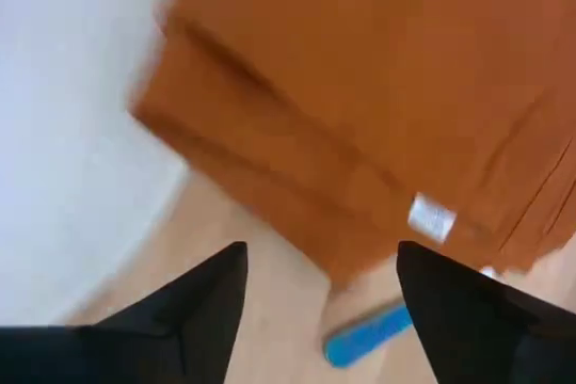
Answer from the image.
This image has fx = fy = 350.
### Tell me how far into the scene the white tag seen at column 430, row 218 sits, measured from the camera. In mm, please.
The camera is 183mm from the white tag seen at column 430, row 218.

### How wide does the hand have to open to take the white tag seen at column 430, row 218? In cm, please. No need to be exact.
My estimate is 2cm.

